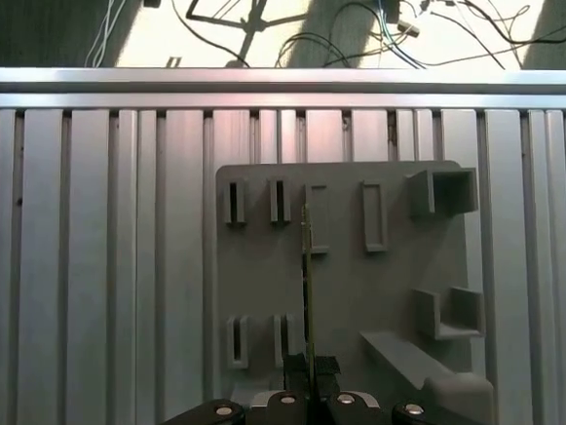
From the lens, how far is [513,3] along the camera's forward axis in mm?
1263

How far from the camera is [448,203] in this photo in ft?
1.04

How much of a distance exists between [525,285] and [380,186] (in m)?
0.15

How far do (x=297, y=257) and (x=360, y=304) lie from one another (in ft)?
0.21

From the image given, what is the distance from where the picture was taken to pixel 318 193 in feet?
1.02

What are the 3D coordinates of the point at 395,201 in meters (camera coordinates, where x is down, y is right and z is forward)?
(-0.009, 0.092, 0.319)

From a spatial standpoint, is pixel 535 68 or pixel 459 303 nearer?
pixel 459 303

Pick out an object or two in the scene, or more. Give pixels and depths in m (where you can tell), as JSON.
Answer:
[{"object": "bench", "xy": [92, 278], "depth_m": 0.314}, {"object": "ram", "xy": [308, 278]}, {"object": "slotted grey tray", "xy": [392, 306], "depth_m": 0.313}]

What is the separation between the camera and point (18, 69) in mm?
327

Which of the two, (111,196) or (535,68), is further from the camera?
(535,68)

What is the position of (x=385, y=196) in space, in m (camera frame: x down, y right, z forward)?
(-0.013, 0.082, 0.312)

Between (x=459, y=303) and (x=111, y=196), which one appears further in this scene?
(x=111, y=196)

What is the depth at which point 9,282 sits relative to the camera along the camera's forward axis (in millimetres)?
311

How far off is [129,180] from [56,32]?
46.14 inches

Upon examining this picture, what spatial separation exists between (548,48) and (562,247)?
125.0 cm

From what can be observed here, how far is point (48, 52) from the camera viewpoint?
1191mm

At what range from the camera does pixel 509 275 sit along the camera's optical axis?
325 mm

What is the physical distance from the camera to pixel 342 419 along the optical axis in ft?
0.32
